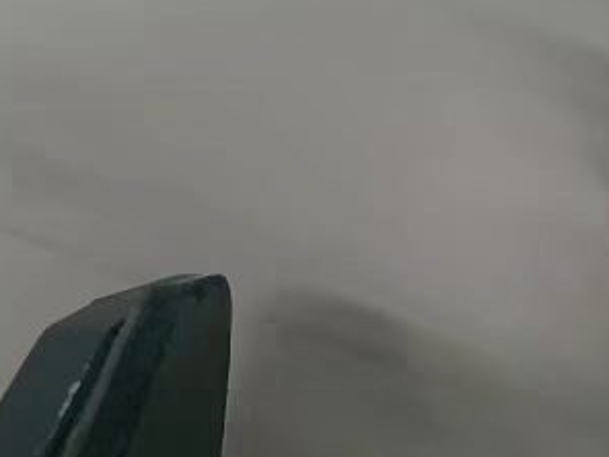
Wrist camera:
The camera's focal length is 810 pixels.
distance from camera to the surface at <521, 420>? -> 3.9 inches
What's the z-distance of the surface at <157, 291> from the camera? -> 3.2 inches
So how far away from us is the surface at <449, 145> in this picture? -> 5.2 inches
Camera distance of the surface at <476, 385>? -> 4.1 inches
